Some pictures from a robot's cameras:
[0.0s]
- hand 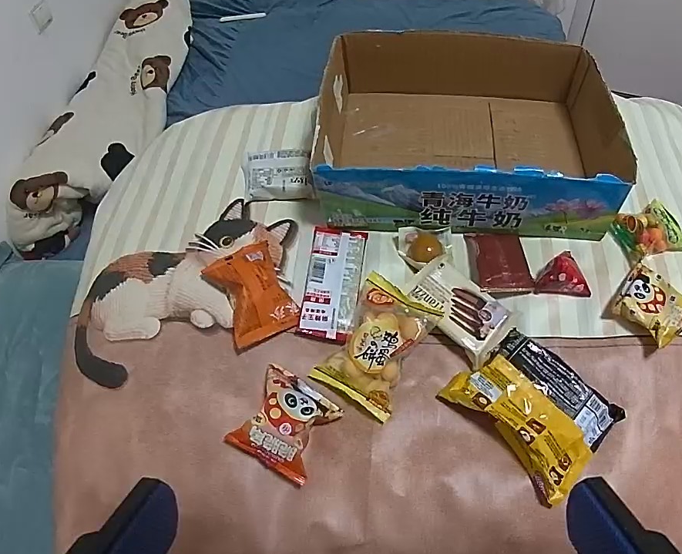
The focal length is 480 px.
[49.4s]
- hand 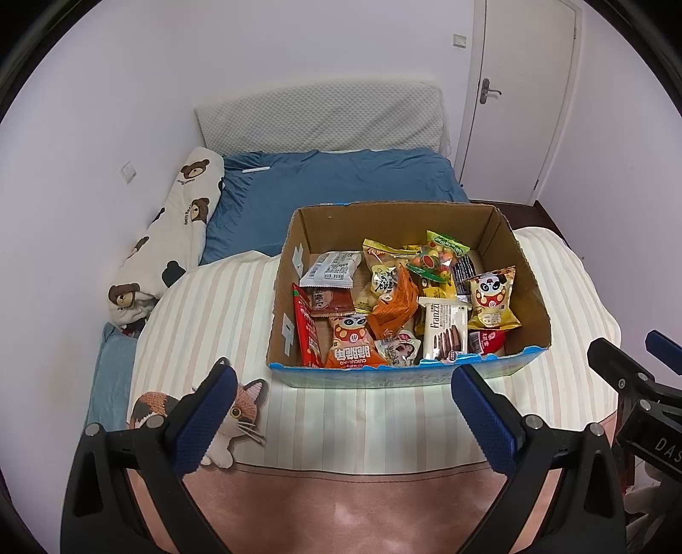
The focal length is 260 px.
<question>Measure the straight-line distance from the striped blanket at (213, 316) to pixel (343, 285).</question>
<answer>23.0 centimetres</answer>
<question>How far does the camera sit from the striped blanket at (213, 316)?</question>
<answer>40.4 centimetres</answer>
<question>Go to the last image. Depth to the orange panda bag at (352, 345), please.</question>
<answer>32.2 centimetres</answer>
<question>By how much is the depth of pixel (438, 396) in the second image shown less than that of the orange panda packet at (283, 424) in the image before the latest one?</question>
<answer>10.4 centimetres</answer>
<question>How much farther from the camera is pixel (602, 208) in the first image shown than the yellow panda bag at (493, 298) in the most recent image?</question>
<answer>13.8 centimetres</answer>
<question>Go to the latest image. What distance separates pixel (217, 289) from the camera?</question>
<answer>42.4 centimetres</answer>
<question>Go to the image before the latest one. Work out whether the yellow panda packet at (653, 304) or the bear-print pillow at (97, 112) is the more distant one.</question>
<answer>the bear-print pillow</answer>
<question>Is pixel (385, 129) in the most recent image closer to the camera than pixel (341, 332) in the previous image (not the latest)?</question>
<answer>no</answer>
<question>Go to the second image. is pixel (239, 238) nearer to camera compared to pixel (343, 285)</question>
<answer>no</answer>
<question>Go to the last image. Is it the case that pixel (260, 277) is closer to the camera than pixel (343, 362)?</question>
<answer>no</answer>
